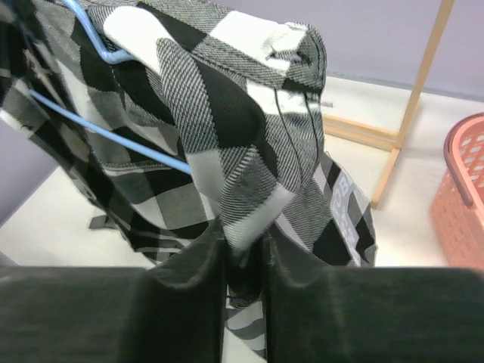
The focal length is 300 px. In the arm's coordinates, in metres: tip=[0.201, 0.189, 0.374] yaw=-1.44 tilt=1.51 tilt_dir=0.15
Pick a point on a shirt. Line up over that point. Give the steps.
Shirt: pixel (222, 86)
Where the gripper would land: (244, 217)
Error right in the picture ≈ 0.008 m (as if seen from straight overhead; perspective puts the point's pixel left of the landing spot)
Error up in the picture ≈ 0.006 m
Picture right, in the arm's axes = (cos(yaw), sin(yaw)) = (cos(-1.44), sin(-1.44)) = (0.130, -0.991)
Picture up, in the arm's axes = (-sin(yaw), cos(yaw)) = (0.991, 0.130)
Move = error right × picture right + error up × picture up = 0.008 × (0.130, -0.991) + 0.006 × (0.991, 0.130) = (0.007, -0.007) m
Goal = tip + move = (0.201, 0.189) + (0.007, -0.007) = (0.208, 0.182) m
Distance to move = √(0.007² + (-0.007)²) = 0.010 m
Lined up before moving (within 0.02 m)? 0.010 < 0.02, so yes
